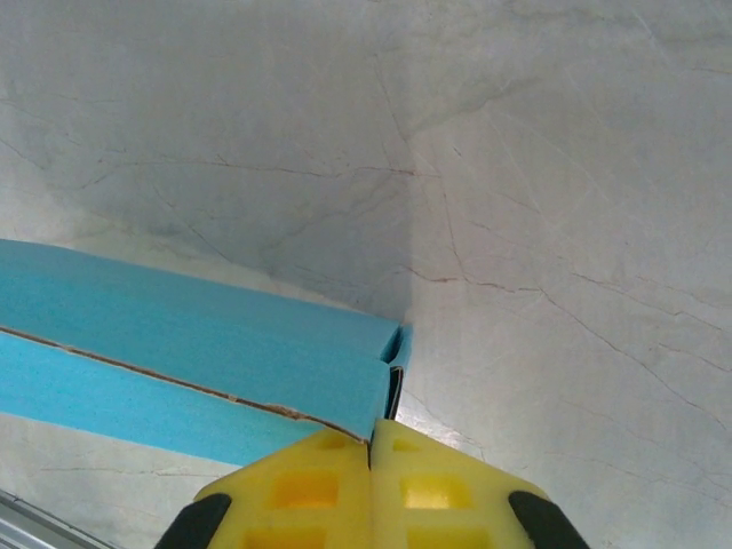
Tell me the distance between the surface at x=334, y=483 and the surface at x=540, y=30.
A) 961 mm
B) 206 mm
C) 96 mm
D) 445 mm
Answer:
B
Tell me the distance between the surface at x=435, y=36 and the surface at x=533, y=294.
A) 129 mm
B) 215 mm
Answer:
A
Based on this photo, what's the distance between the surface at x=440, y=138 and the surface at x=508, y=445?
A) 156 mm
B) 109 mm
Answer:
A
How far back from the surface at x=334, y=483 is the surface at x=533, y=294 along the optical axis?
A) 143 mm
B) 47 mm
C) 27 mm
D) 82 mm
Answer:
A
From where this photo was taken, how far away is the surface at x=488, y=188?
A) 104 mm
B) 210 mm
C) 52 mm
D) 26 mm
Answer:
B
From the camera's point of view, which is nearer: the surface at x=540, y=30 or the surface at x=508, y=445?
A) the surface at x=508, y=445
B) the surface at x=540, y=30
Answer:
B
